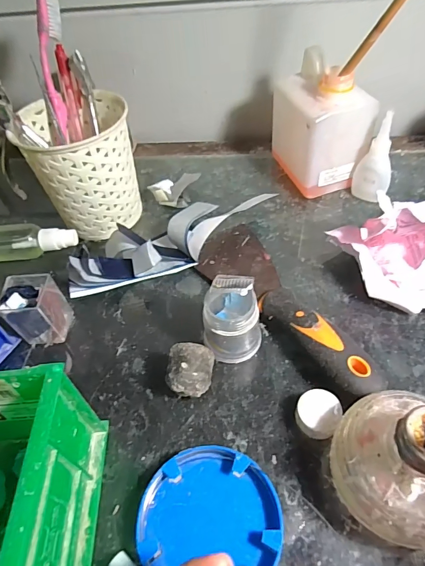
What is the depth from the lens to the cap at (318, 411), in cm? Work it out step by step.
Edges: (318, 388), (318, 440)
Actual span across the line of sight ~ 3.4 cm
Span in pixels = 440 - 388 = 52 px
Focal length ~ 380 px
Depth = focal length * actual span / span in pixels = 380 * 3.4 / 52 = 24.8 cm
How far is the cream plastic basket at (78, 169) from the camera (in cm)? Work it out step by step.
Edges: (95, 89), (95, 241)
Actual span across the line of sight ~ 14.8 cm
Span in pixels = 241 - 89 = 152 px
Depth = focal length * actual span / span in pixels = 380 * 14.8 / 152 = 37.0 cm
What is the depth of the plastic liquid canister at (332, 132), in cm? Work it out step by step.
Edges: (317, 46), (317, 197)
Actual span across the line of sight ~ 15.5 cm
Span in pixels = 197 - 46 = 151 px
Depth = focal length * actual span / span in pixels = 380 * 15.5 / 151 = 39.0 cm
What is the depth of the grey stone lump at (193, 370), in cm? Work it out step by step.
Edges: (190, 342), (190, 397)
Actual span across the line of sight ~ 3.9 cm
Span in pixels = 397 - 342 = 55 px
Depth = focal length * actual span / span in pixels = 380 * 3.9 / 55 = 26.9 cm
